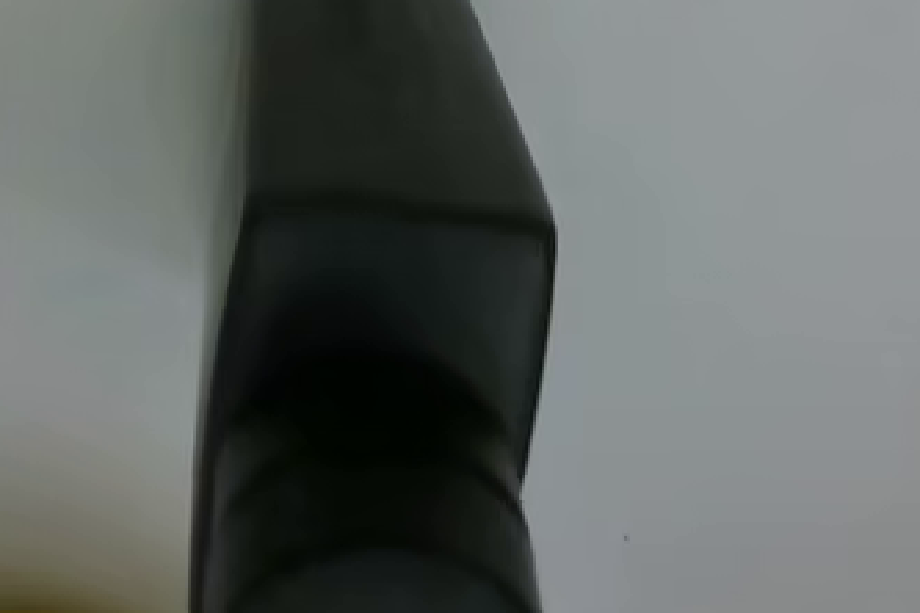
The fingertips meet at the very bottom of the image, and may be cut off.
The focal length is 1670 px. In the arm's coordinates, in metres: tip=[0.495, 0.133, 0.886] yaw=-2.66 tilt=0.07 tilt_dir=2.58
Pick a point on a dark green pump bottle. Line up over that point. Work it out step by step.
Dark green pump bottle: at (388, 117)
Spot straight below the gripper: (347, 274)
Offset right in the image ≈ 0.005 m
Offset up in the image ≈ 0.006 m
Image right, in the arm's axes = (cos(yaw), sin(yaw)) = (cos(-2.66), sin(-2.66)) = (-0.886, -0.463)
Image up, in the arm's axes = (-sin(yaw), cos(yaw)) = (0.463, -0.886)
Move = offset right · image right + offset up · image up = 0.005 · (-0.886, -0.463) + 0.006 · (0.463, -0.886) = (-0.002, -0.008) m
Goal = tip + move = (0.495, 0.133) + (-0.002, -0.008) = (0.493, 0.125) m
Distance to move = √((-0.002)² + (-0.008)²) = 0.008 m
Lined up to begin with (within 0.02 m)? 0.008 < 0.02, so yes
